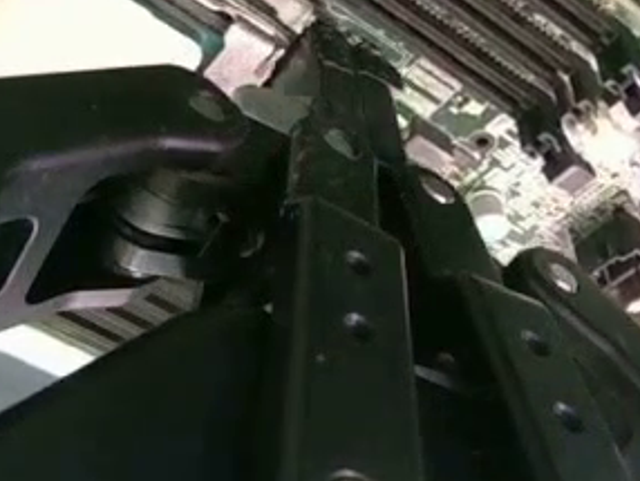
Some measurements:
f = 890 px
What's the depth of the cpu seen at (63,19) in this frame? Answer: 161 mm
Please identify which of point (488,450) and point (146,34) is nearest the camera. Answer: point (488,450)
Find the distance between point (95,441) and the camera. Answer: 68 mm
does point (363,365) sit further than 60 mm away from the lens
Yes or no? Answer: yes
